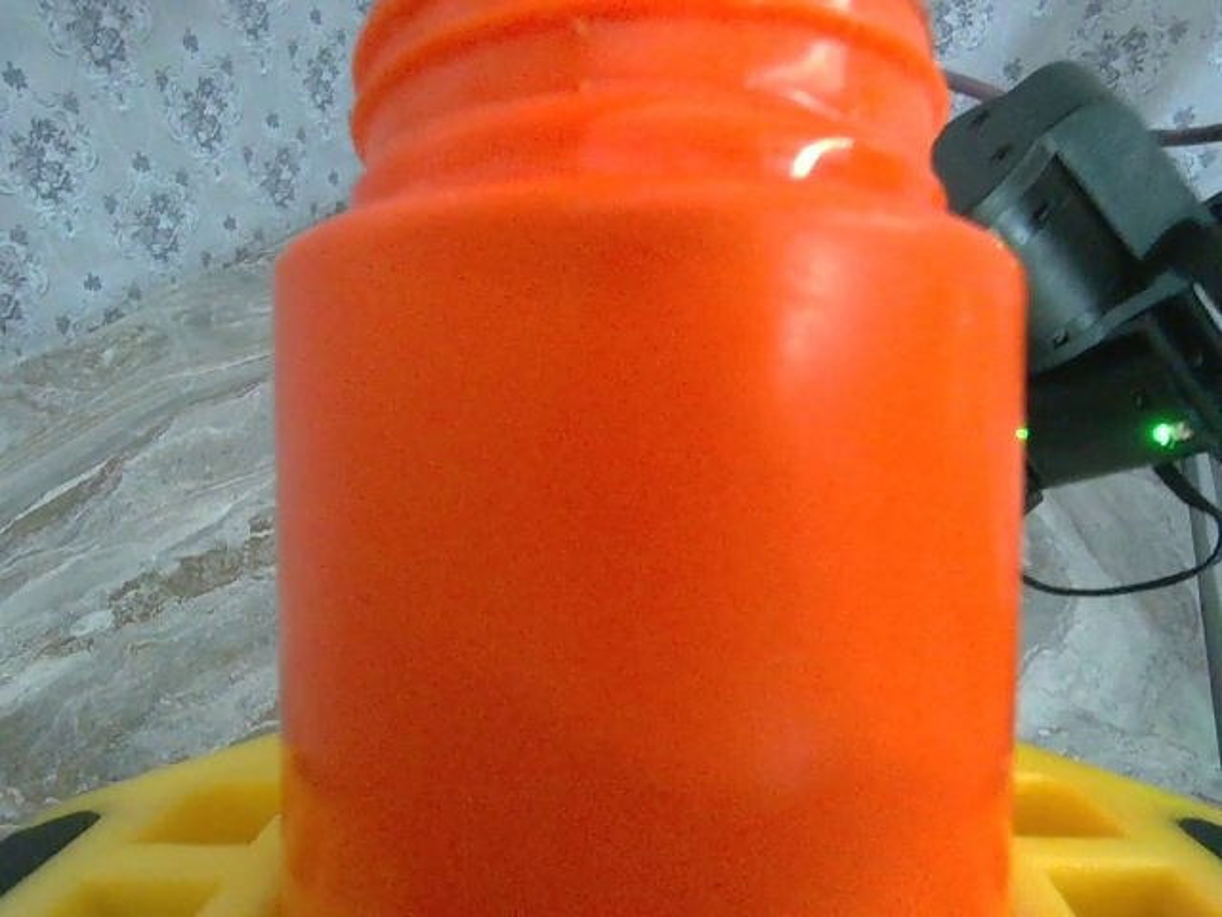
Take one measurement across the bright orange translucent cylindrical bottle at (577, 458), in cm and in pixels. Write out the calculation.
Real size ≈ 5.3 cm
Edge pixels: (279, 458), (1020, 458)
Size in pixels = 1020 − 279 = 741 px
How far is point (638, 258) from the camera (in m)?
0.042
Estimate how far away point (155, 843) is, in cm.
6.0
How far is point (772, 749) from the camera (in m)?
0.044
